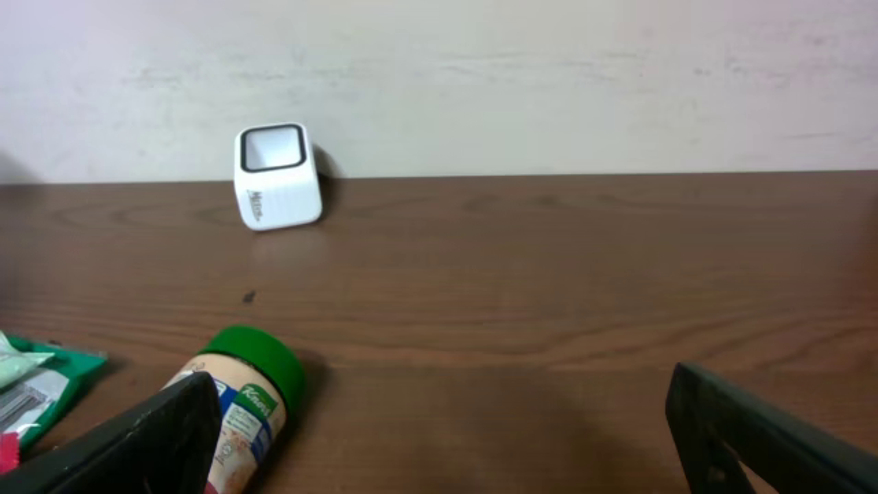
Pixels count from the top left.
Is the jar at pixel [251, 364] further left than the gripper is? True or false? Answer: True.
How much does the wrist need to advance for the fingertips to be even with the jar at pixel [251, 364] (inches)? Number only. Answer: 4.9
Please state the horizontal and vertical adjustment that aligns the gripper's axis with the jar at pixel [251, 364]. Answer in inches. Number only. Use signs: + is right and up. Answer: [-4.0, -3.6]
